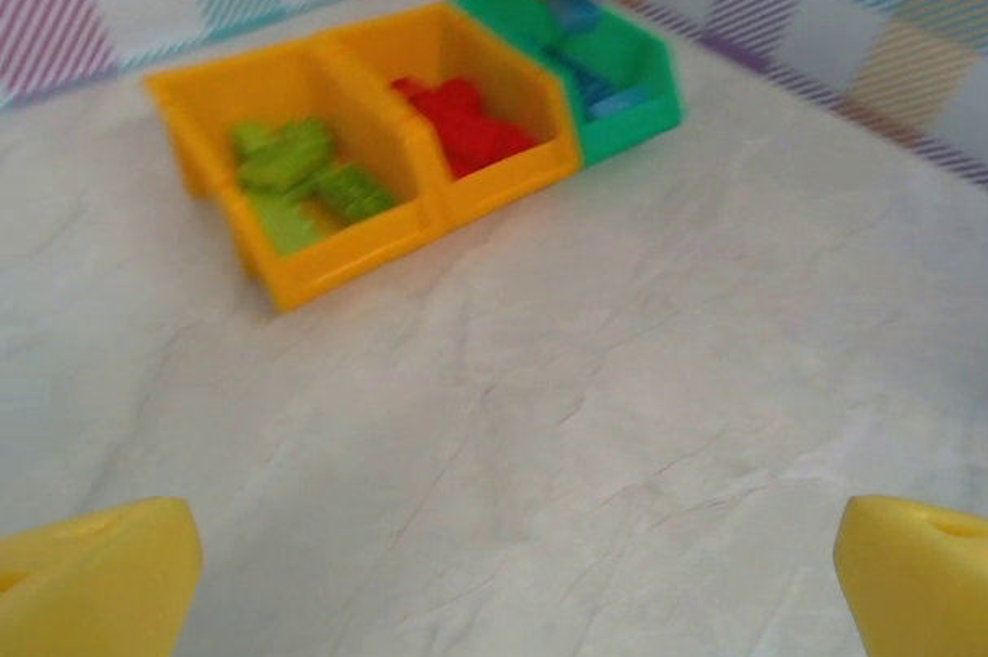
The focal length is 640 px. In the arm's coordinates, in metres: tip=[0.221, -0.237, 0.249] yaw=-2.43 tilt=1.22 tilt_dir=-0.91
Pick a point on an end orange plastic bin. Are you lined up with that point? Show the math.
End orange plastic bin: at (284, 83)
Going straight down, the gripper lands: below the picture
Offset right in the picture ≈ -0.145 m
Offset up in the picture ≈ 0.388 m
Picture right, in the arm's axes = (cos(yaw), sin(yaw)) = (cos(-2.43), sin(-2.43)) = (-0.757, -0.653)
Picture up, in the arm's axes = (-sin(yaw), cos(yaw)) = (0.653, -0.757)
Move = offset right × picture right + offset up × picture up = -0.145 × (-0.757, -0.653) + 0.388 × (0.653, -0.757) = (0.363, -0.199) m
New position = tip + move = (0.221, -0.237) + (0.363, -0.199) = (0.584, -0.436) m
Length of the move = √(0.363² + (-0.199)²) = 0.414 m
Lined up (within 0.02 m)? 0.414 ≥ 0.02, so no
